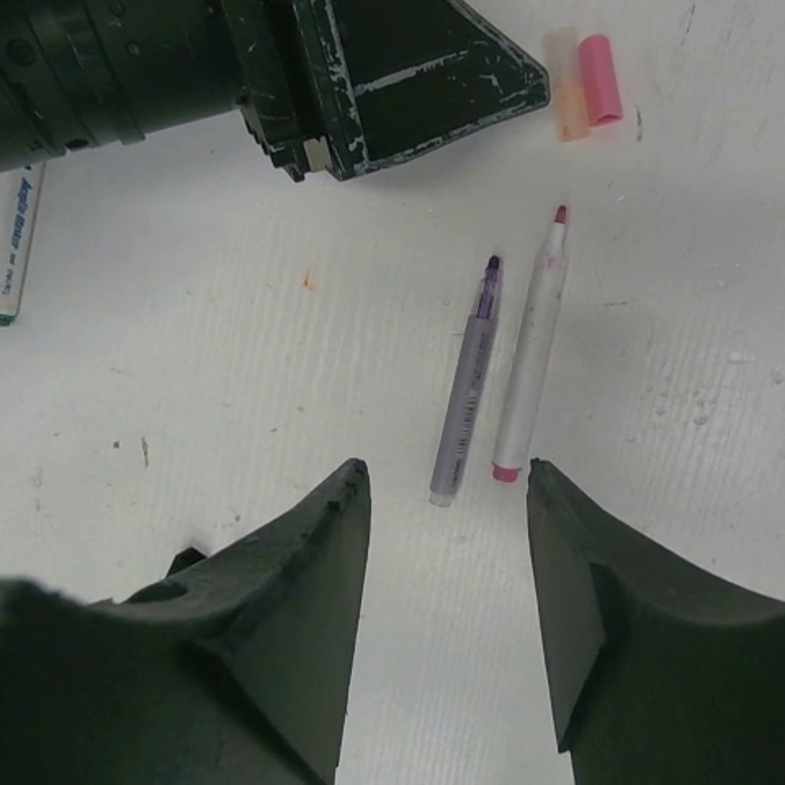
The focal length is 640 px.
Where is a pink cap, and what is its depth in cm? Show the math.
Pixel: (596, 53)
Opposite edges: (592, 37), (607, 122)
Size in the image = sqrt((607 - 592)^2 + (122 - 37)^2) = 86 px
Real size: about 3.2 cm
Depth = focal length * real size / size in the image = 640 * 3.2 / 86 = 23.8 cm
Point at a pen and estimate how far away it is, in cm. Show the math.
Pixel: (479, 331)
Opposite edges: (440, 506), (497, 257)
Size in the image = sqrt((497 - 440)^2 + (506 - 257)^2) = 255 px
Real size: about 10.8 cm
Depth = focal length * real size / size in the image = 640 * 10.8 / 255 = 27.1 cm
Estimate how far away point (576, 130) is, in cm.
24.8
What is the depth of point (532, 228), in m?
0.26
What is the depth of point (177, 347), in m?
0.30
